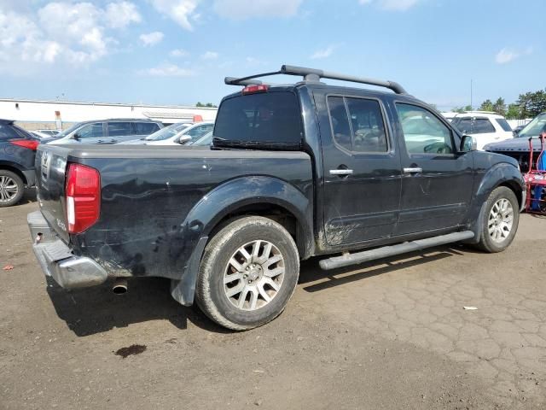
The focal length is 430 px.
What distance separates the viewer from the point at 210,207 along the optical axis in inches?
121

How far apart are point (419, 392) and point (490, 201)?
328 cm

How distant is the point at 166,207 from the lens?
2930 mm

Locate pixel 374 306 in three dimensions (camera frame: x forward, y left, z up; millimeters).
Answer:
(3871, -912, -912)

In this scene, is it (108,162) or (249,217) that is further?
(249,217)

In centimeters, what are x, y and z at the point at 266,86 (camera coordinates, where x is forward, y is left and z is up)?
(410, 6, 113)

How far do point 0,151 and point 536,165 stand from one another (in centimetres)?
1014

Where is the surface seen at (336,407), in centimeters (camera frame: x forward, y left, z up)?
(249, -37, -117)

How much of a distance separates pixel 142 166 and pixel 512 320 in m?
3.19

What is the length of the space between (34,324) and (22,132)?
6792 millimetres

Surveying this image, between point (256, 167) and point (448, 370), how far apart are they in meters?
1.95

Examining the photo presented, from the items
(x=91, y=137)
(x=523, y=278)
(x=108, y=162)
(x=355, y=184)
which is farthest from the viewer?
(x=91, y=137)

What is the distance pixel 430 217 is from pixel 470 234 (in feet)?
2.42

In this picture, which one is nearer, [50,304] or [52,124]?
[50,304]

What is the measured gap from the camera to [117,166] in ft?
9.05

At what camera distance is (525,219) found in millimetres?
7508

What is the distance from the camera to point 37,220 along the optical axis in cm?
365

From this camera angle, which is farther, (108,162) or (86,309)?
(86,309)

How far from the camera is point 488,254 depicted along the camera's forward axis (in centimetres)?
544

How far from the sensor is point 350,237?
12.9 ft

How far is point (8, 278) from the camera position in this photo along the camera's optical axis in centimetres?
453

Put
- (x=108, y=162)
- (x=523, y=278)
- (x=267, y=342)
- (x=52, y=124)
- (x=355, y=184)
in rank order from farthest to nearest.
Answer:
(x=52, y=124)
(x=523, y=278)
(x=355, y=184)
(x=267, y=342)
(x=108, y=162)

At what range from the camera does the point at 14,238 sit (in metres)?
6.17
